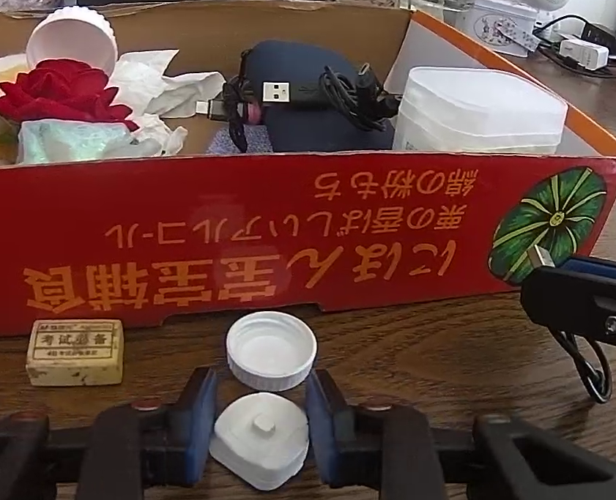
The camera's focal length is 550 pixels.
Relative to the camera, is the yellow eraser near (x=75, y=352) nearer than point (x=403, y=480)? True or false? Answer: False
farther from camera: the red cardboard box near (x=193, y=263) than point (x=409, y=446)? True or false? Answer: True
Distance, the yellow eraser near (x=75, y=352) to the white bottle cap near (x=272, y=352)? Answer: 6cm
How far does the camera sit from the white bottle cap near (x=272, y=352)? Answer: 17cm
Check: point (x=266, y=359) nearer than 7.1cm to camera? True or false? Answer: False
